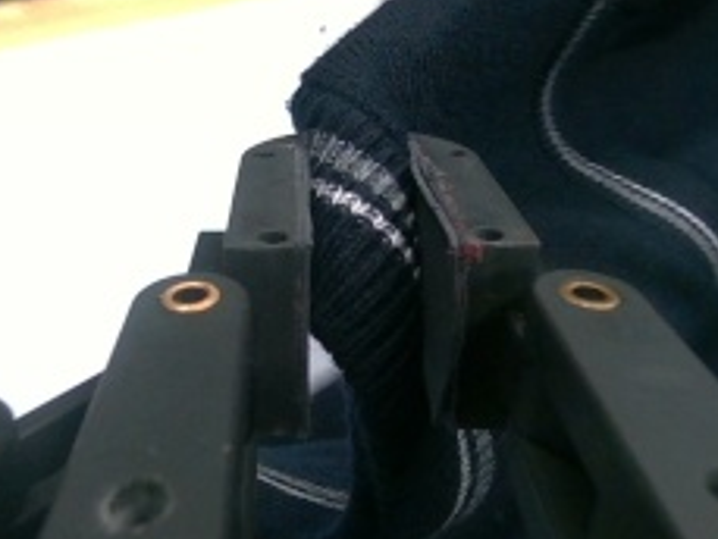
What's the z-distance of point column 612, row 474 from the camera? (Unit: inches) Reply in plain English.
2.4 inches or so.
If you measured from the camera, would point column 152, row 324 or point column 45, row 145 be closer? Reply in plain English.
Should be point column 152, row 324.
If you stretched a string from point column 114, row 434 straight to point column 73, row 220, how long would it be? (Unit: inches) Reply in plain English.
Roughly 10.1 inches.
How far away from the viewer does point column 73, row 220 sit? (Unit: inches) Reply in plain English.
Maybe 11.4 inches.
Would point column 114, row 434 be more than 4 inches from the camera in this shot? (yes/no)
no
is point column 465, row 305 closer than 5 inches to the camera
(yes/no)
yes
